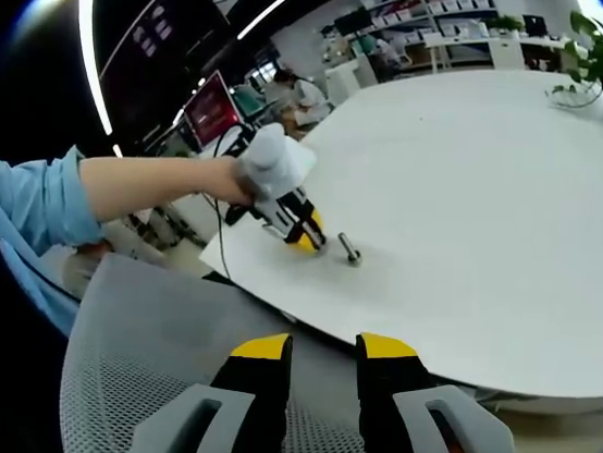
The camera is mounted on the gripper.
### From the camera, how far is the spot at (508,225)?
Around 21.6 cm

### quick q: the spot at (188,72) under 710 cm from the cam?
Yes

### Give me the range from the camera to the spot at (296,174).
Around 24.9 cm

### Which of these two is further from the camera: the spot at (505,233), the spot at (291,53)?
The spot at (291,53)

